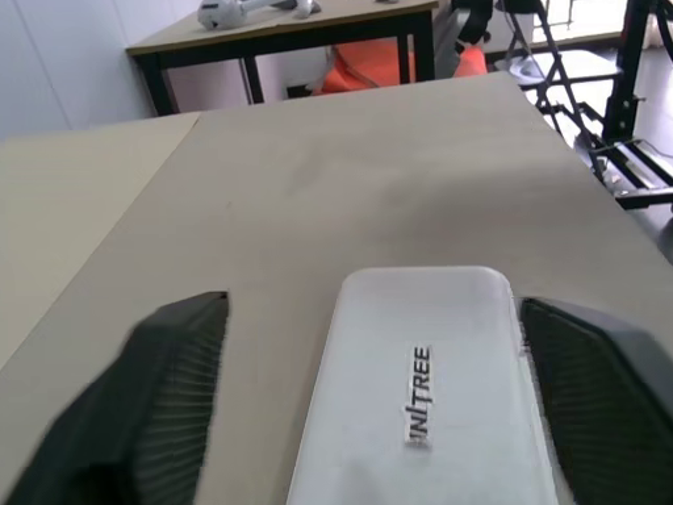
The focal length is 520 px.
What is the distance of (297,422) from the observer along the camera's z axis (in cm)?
21.7

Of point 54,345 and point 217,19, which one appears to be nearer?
point 54,345

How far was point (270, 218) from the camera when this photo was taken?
39.4 cm

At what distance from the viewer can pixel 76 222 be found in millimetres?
448

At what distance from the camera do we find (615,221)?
1.075ft

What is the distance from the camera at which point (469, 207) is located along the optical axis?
367 millimetres

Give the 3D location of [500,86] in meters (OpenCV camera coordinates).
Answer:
(0.189, -0.192, 0.606)

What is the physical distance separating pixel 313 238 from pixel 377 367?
147 mm

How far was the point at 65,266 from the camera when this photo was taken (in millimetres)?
382

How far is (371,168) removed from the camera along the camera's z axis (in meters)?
0.449

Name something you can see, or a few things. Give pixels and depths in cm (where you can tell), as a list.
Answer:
- black wheeled stand (639, 161)
- case (427, 421): 19.8 cm

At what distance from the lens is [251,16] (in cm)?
128.2

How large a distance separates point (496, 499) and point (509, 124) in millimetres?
405

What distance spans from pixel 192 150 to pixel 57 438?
1.754ft

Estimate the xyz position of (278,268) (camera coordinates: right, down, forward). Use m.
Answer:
(-0.037, 0.011, 0.327)

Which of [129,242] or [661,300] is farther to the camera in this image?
[129,242]

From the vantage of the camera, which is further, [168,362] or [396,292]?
[396,292]

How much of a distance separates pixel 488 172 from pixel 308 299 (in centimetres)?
20.2
